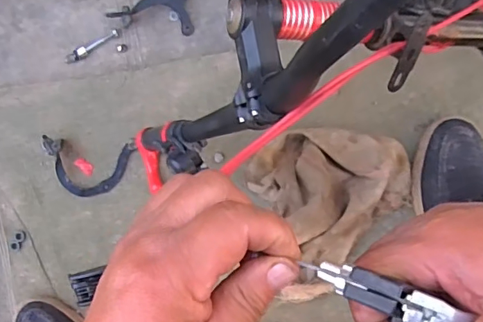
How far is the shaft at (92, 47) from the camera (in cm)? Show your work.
Edges: (65, 60), (121, 32)
Physical span ≈ 8.5 cm
Span in pixels = sqrt((121 - 65)^2 + (60 - 32)^2) = 63 px
Focal length ≈ 490 px
Depth = focal length * physical span / span in pixels = 490 * 8.5 / 63 = 66.1 cm
